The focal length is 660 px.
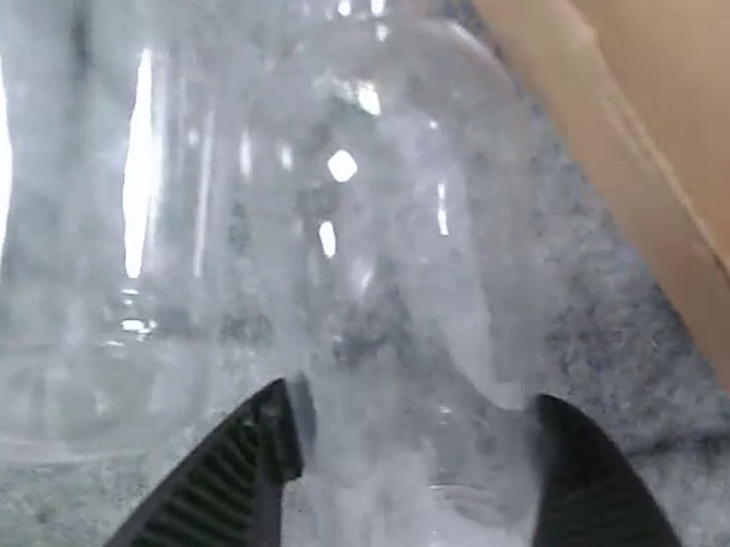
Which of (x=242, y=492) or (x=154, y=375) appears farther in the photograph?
(x=154, y=375)

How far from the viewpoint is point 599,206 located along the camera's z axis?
4.77 inches

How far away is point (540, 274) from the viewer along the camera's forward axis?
12.3cm

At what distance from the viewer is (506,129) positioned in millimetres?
110

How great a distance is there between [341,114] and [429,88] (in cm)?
1.5

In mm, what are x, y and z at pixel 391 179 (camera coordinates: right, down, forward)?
(4, -16, 110)

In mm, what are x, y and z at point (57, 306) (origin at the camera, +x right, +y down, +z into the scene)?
(-57, 6, 129)

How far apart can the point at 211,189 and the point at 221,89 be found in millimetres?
17

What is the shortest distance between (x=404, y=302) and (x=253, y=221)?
0.030 meters

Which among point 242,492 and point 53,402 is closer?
point 242,492

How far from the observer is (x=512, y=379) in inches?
4.84

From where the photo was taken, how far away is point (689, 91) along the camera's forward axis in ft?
0.385

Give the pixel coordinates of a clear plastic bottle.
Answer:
[404,243]

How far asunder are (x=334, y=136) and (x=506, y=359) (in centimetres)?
5.1

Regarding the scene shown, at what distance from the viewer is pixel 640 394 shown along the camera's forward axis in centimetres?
13.3

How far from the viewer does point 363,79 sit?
4.15 inches

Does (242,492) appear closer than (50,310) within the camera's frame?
Yes

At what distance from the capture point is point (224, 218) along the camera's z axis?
0.124 meters
